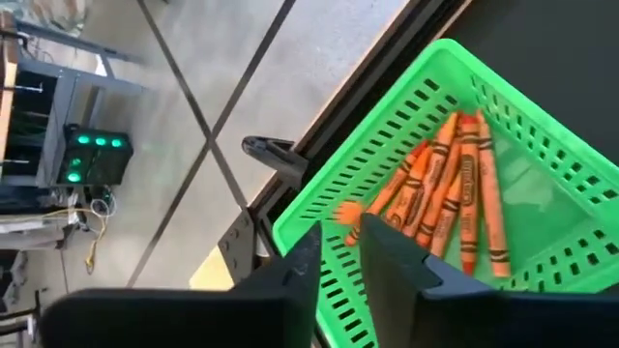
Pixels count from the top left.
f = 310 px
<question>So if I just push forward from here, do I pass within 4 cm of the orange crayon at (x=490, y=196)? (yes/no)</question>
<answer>No</answer>
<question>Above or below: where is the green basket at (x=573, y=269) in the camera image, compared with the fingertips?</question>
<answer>In the camera image, the green basket at (x=573, y=269) is below the fingertips.</answer>
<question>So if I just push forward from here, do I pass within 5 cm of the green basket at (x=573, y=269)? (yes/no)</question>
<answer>No</answer>
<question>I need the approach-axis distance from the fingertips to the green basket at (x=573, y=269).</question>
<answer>0.7 in in the pointing direction.</answer>
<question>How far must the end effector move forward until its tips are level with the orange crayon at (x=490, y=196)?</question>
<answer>It's 2.2 in.</answer>
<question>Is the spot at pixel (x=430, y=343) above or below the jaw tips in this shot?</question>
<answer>In the shot, the spot at pixel (x=430, y=343) is below the jaw tips.</answer>
